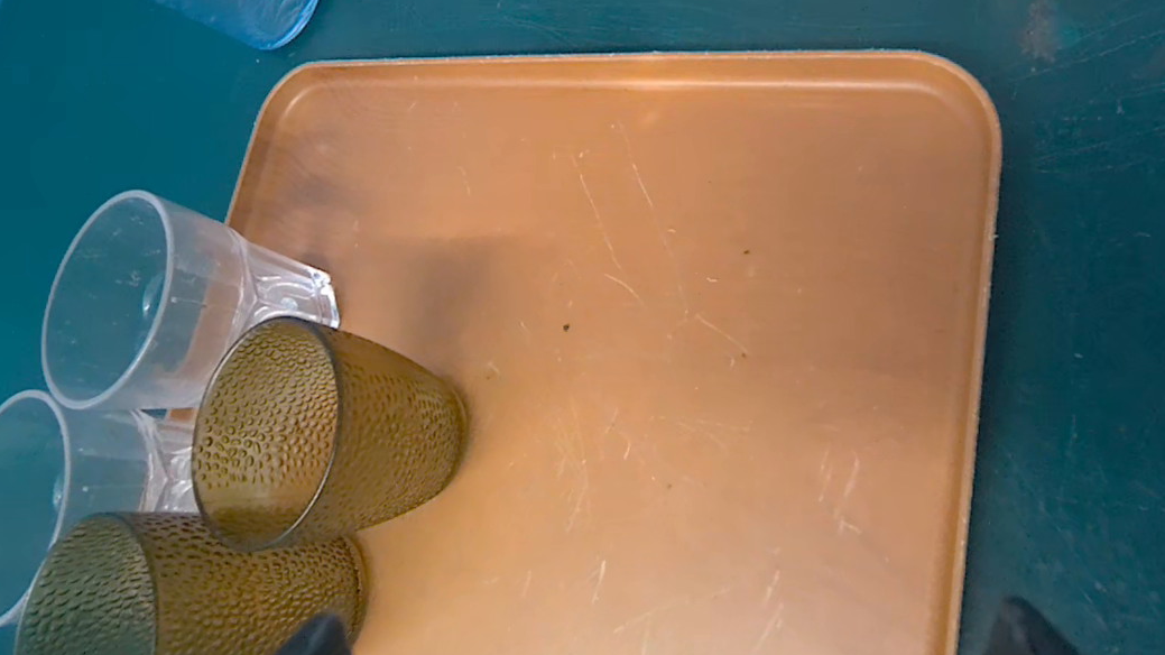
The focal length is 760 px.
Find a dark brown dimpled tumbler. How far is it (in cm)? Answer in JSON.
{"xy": [293, 420], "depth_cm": 28.7}
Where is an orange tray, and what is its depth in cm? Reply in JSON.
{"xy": [681, 251], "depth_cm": 29.8}
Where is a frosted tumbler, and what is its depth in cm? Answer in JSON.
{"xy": [225, 284], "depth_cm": 31.6}
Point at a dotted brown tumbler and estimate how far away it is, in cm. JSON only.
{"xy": [158, 616], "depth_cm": 23.7}
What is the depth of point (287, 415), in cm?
28.6
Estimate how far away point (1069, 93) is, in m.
0.255
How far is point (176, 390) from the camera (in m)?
0.304
